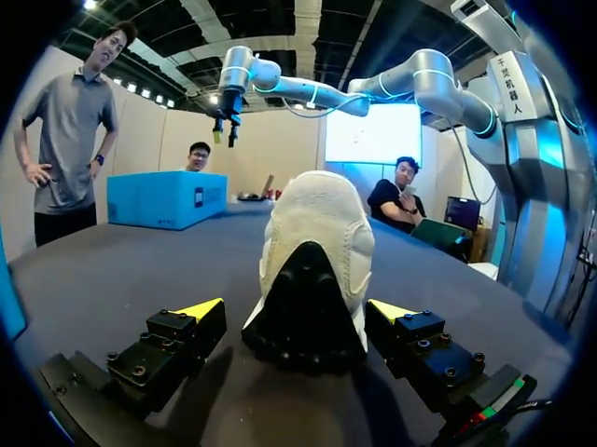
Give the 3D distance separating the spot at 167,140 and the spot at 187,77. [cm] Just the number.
387.7
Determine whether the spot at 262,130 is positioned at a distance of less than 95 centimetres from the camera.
No
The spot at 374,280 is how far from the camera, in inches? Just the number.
9.8
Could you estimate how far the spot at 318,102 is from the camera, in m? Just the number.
0.662
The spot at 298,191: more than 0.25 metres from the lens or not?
No
